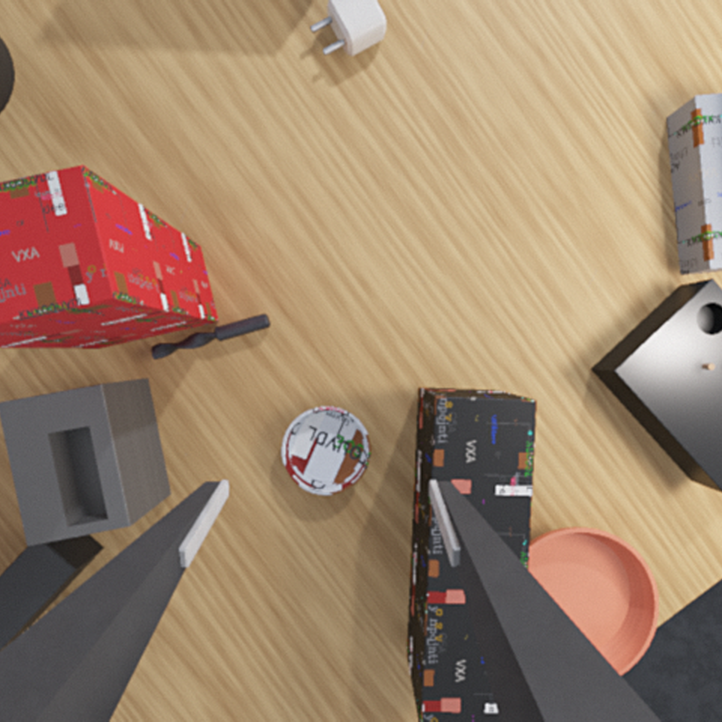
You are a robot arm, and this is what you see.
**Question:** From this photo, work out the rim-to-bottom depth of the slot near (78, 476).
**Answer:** around 1.6 cm

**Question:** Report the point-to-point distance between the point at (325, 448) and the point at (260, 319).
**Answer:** around 11.3 cm

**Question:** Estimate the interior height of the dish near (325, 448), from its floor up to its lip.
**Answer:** around 1.1 cm

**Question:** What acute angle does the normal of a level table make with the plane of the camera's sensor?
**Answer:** around 88°

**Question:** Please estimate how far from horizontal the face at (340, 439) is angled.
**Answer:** around 0°

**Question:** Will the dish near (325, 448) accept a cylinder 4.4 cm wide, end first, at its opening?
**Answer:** yes

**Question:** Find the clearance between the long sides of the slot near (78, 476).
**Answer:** around 2.6 cm

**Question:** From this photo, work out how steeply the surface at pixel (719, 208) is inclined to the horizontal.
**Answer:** around 0°

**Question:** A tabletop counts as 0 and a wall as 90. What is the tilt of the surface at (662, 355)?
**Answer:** around 0°

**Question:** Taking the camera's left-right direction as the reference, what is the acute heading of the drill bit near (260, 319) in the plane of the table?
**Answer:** around 16°

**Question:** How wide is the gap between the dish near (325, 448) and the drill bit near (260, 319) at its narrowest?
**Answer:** around 7.1 cm

